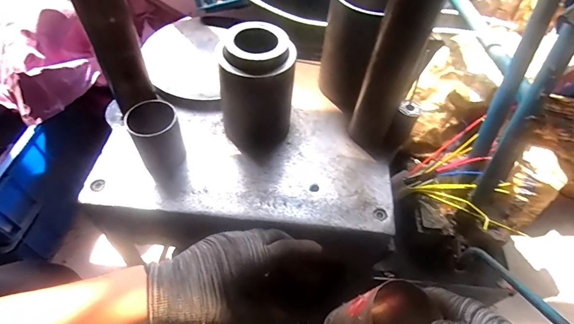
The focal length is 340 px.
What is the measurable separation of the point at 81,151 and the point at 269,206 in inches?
24.45

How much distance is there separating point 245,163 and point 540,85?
40.8 centimetres

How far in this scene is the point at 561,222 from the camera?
1019 mm

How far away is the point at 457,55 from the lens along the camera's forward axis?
707 millimetres

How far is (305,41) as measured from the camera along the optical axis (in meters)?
0.78

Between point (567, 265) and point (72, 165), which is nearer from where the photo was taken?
point (72, 165)

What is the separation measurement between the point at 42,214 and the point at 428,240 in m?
0.88

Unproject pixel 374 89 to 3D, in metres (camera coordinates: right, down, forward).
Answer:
(0.129, -0.107, 0.500)

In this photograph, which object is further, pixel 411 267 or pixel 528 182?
pixel 528 182

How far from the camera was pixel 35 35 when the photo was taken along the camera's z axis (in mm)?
650

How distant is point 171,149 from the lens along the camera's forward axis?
1.718 feet

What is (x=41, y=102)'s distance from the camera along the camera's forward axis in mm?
688

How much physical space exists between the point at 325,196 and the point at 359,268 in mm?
162

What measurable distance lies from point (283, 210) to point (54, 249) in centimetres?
72.2

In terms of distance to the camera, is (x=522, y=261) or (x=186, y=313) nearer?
(x=186, y=313)

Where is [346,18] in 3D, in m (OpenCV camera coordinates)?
(0.096, -0.231, 0.550)

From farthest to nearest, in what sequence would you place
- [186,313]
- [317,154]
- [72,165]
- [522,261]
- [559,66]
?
[522,261], [72,165], [317,154], [559,66], [186,313]

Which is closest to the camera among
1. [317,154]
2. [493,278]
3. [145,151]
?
[145,151]

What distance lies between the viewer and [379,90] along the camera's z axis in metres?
0.50

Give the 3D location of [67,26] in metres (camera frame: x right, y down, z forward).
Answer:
(-0.458, -0.283, 0.711)

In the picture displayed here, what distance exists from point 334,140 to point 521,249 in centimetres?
74.8

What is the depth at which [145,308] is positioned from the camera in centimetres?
31.5

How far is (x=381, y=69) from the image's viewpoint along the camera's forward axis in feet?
1.55
